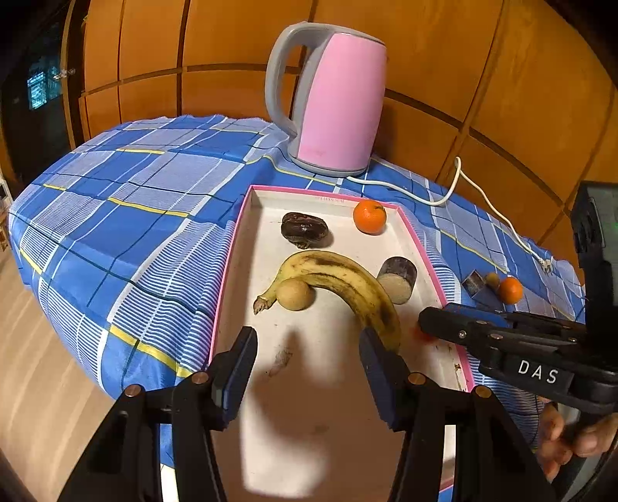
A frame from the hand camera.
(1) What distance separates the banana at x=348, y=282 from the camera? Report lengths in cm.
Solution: approximately 19.0 centimetres
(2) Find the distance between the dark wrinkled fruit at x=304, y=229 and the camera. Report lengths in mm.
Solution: approximately 214 millimetres
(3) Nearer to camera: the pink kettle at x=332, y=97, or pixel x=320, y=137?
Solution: the pink kettle at x=332, y=97
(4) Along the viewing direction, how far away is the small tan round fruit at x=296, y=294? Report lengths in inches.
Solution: approximately 6.9 inches
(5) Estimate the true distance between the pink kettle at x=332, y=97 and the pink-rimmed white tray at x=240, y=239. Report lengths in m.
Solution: approximately 0.237 metres
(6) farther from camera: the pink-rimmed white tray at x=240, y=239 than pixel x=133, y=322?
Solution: yep
